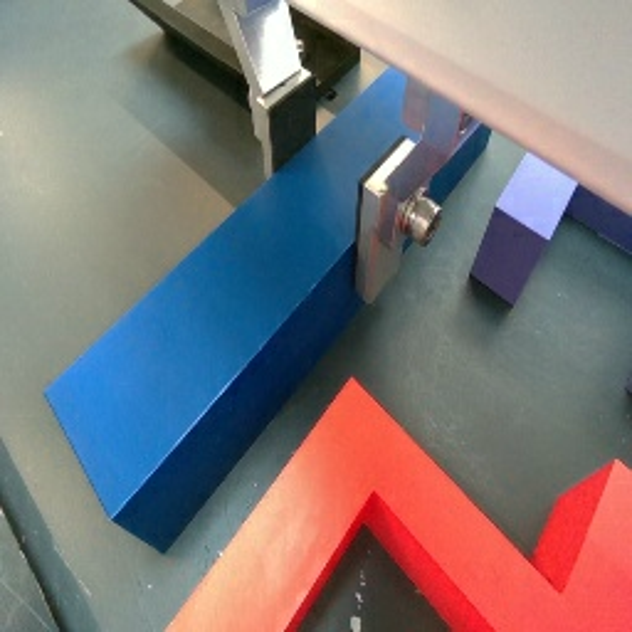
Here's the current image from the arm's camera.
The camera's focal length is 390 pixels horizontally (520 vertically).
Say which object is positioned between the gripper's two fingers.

The long blue block is between the gripper's two fingers.

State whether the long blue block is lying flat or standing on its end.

Lying flat

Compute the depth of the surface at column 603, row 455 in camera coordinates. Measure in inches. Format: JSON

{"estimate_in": 5}

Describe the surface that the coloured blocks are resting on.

The blocks are resting on a dark grey-green, smooth surface with a few scuff marks.

